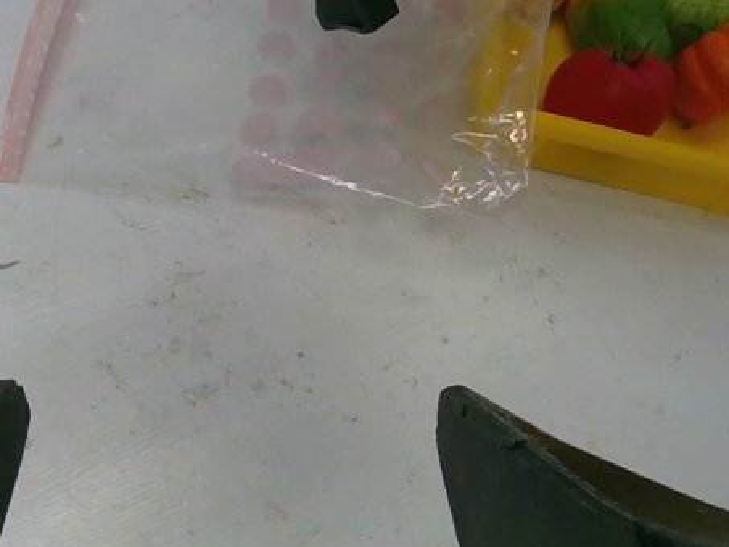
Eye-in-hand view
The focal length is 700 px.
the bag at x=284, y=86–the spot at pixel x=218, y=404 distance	23.8cm
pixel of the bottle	Not in view
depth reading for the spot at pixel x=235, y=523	36.6cm
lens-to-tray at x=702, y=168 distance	48.9cm
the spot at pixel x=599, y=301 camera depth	49.6cm
